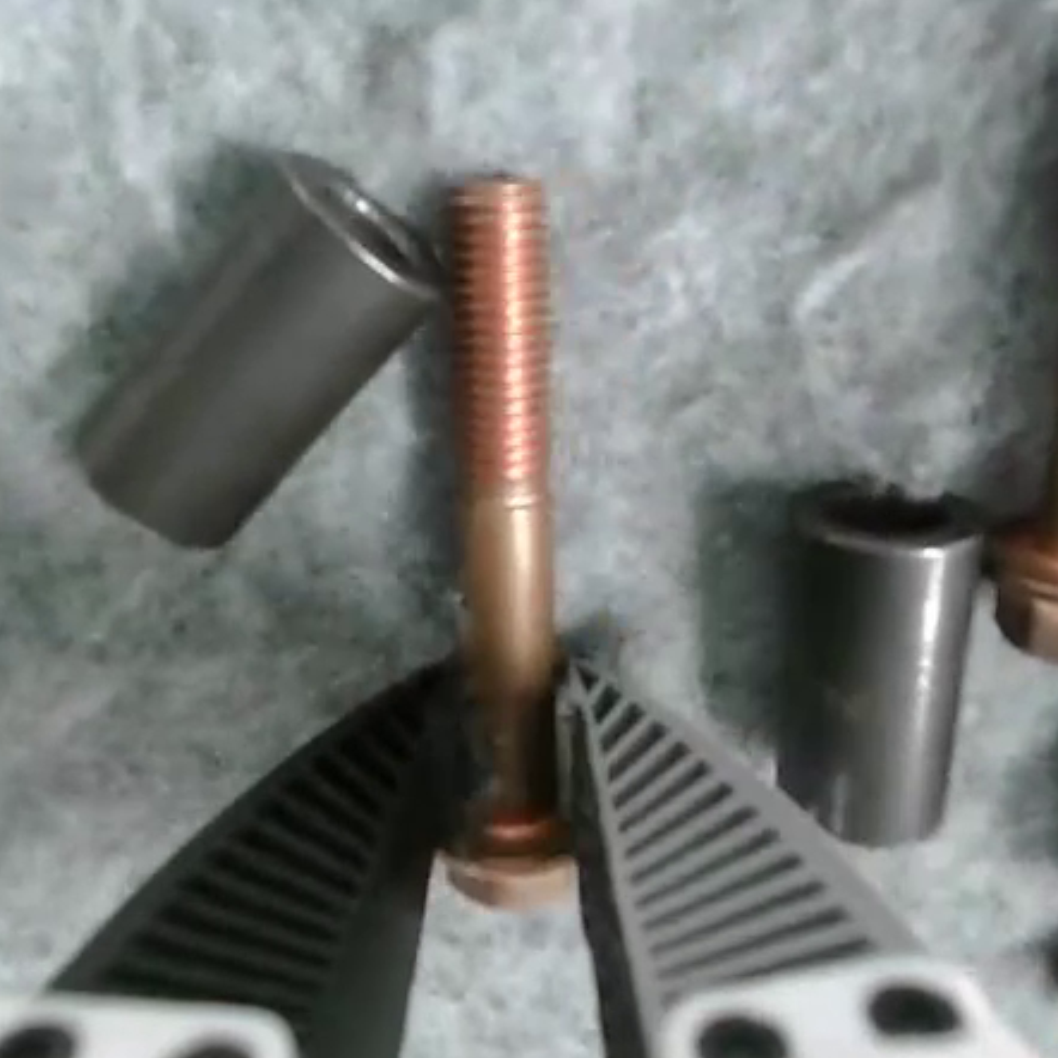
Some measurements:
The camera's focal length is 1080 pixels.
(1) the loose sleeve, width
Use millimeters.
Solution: 17 mm.
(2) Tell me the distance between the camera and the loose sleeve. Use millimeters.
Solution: 92 mm.
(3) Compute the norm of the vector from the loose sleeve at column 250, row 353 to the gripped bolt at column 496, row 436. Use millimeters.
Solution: 23 mm.
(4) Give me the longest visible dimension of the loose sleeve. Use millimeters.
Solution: 36 mm.
